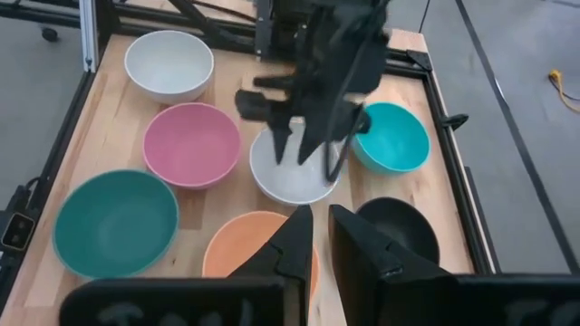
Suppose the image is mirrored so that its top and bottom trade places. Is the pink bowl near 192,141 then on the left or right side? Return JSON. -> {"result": "left"}
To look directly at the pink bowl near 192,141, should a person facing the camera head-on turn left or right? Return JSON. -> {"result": "right"}
